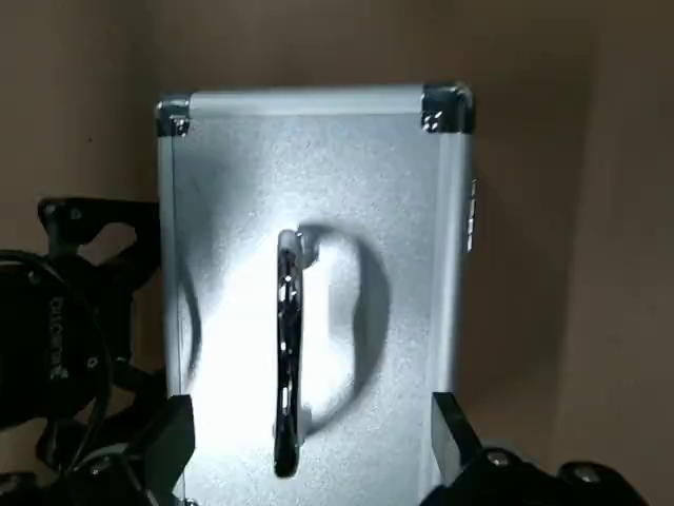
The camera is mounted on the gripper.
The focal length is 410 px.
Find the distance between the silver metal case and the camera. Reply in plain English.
Seen from the camera, the silver metal case lies at a depth of 0.18 meters.
